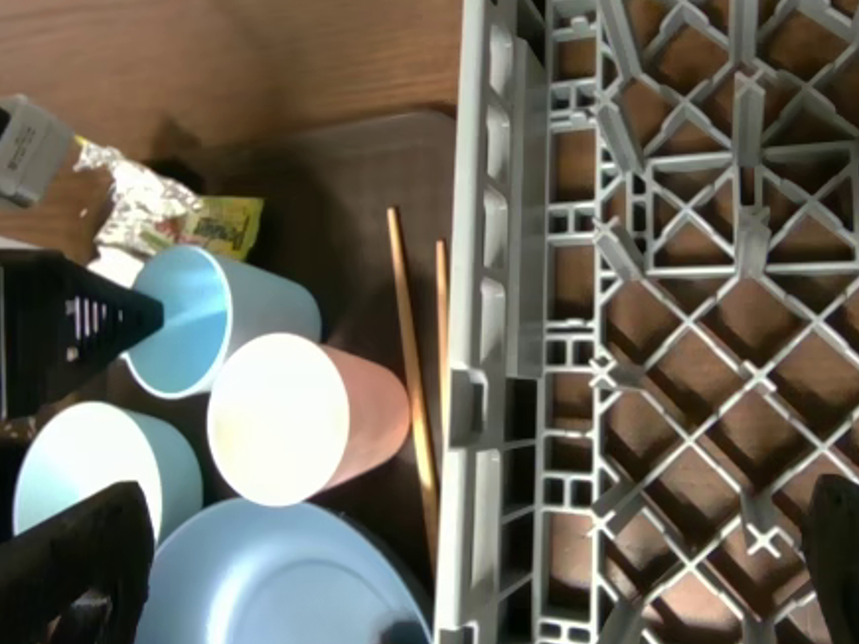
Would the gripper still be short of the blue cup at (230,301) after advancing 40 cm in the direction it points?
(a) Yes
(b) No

b

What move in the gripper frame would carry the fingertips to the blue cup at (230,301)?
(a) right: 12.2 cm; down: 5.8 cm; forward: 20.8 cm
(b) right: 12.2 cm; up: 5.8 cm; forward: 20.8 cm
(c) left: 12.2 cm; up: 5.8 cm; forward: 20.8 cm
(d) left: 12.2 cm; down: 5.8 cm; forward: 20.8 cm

d

